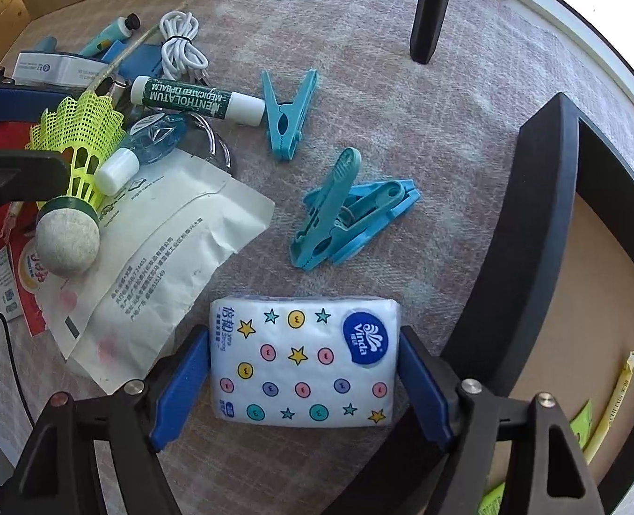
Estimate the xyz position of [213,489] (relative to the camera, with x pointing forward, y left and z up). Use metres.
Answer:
(0.125, 0.061, -0.143)

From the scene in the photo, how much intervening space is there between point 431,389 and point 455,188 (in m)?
0.101

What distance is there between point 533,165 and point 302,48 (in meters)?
0.146

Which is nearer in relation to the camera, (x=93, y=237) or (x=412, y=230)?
(x=93, y=237)

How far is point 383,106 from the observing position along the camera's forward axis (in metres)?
0.137

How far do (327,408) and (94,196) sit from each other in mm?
121

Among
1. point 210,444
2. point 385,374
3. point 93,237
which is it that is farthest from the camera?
point 210,444

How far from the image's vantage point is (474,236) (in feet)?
0.430

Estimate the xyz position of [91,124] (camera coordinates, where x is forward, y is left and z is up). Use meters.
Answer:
(0.082, 0.093, 0.055)

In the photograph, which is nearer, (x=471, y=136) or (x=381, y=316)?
(x=381, y=316)

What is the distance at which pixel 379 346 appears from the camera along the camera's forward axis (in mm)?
101

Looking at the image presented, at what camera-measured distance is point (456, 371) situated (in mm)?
105

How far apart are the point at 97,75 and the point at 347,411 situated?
225 millimetres

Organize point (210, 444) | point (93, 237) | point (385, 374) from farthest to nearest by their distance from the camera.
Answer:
point (210, 444), point (385, 374), point (93, 237)

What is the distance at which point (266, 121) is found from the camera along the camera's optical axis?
131 mm

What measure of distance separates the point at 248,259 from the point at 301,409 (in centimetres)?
7.2

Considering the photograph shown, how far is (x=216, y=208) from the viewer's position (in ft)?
0.295

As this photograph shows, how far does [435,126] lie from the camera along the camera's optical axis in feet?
0.445

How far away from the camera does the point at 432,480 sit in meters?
0.077

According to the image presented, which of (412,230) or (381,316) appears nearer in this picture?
(381,316)

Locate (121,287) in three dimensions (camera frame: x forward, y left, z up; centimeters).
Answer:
(7.8, 6.3, -1.0)

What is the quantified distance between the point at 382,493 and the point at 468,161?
0.168 metres

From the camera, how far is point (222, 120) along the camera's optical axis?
0.452ft
